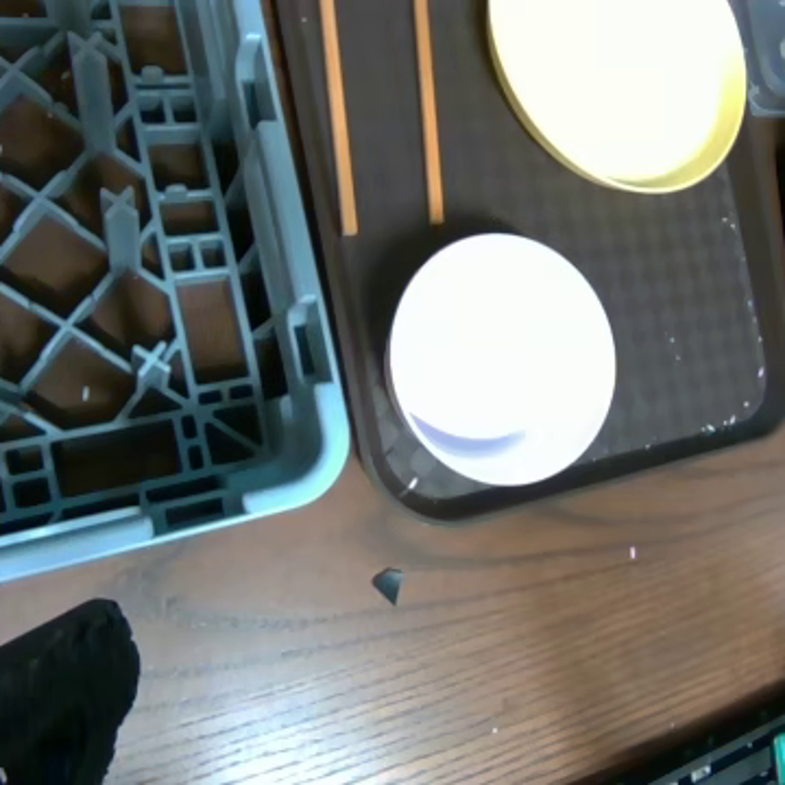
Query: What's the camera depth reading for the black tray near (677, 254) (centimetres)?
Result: About 44.4 cm.
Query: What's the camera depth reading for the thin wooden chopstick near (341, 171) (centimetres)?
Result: About 35.5 cm.
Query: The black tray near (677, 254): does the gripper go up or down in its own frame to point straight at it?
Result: It's down in the gripper's frame.
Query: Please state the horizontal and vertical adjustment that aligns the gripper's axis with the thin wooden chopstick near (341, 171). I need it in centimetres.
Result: Just 6.0 cm left and 1.6 cm up.
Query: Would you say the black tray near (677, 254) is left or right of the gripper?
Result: That's right.
